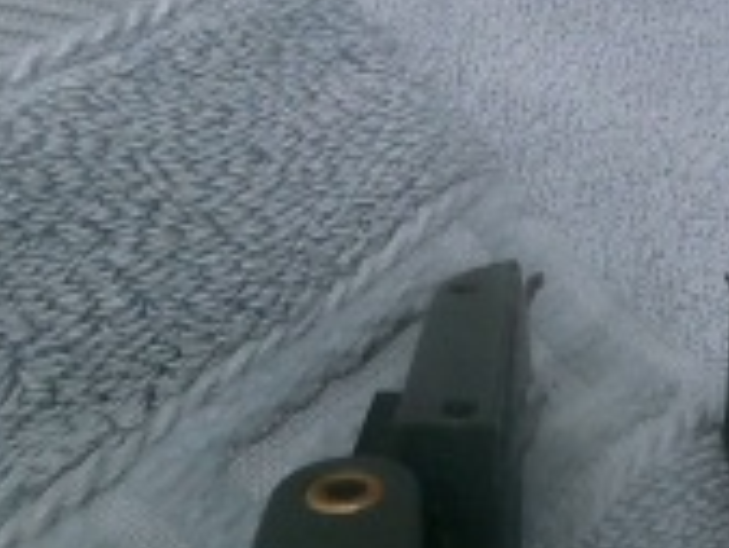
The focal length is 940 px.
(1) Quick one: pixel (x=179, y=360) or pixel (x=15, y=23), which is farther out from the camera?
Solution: Pixel (x=15, y=23).
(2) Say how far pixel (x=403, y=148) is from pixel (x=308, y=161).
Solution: Around 0.6 inches.
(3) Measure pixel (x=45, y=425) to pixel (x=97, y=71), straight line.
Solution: Around 2.5 inches.
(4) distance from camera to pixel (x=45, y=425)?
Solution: Around 4.3 inches.
